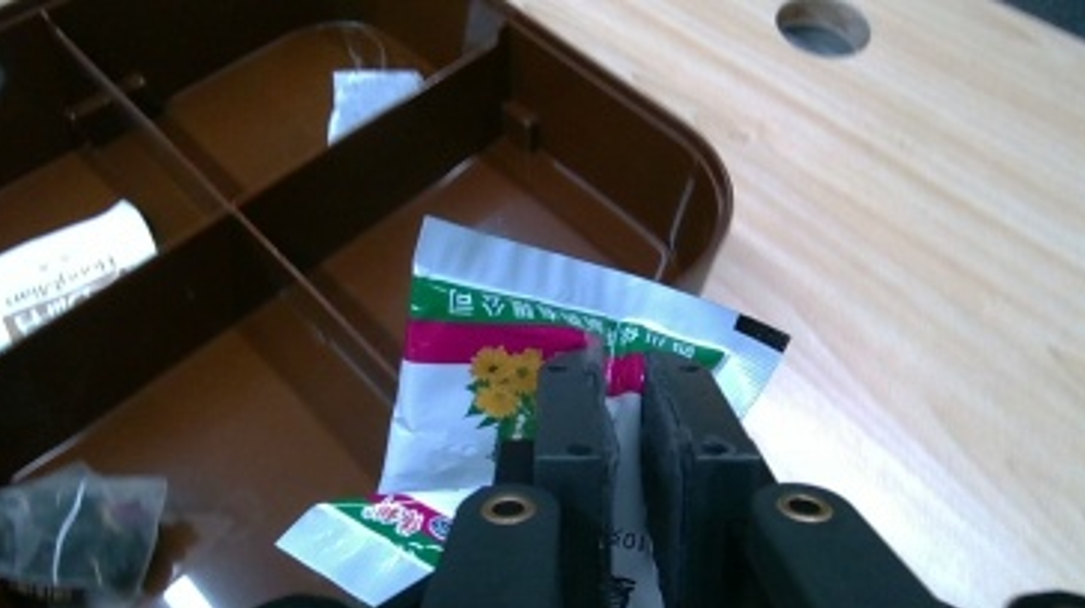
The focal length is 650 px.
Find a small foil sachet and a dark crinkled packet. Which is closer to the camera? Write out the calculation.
Small foil sachet: at (561, 338), depth ≈ 10.7 cm
Dark crinkled packet: at (70, 537), depth ≈ 18.0 cm
Comparison: 10.7 < 18.0
Closer: small foil sachet
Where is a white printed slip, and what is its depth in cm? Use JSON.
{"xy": [49, 275], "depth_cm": 24.6}
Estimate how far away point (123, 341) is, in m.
0.214
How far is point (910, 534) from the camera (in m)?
0.224
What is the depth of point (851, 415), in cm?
24.3
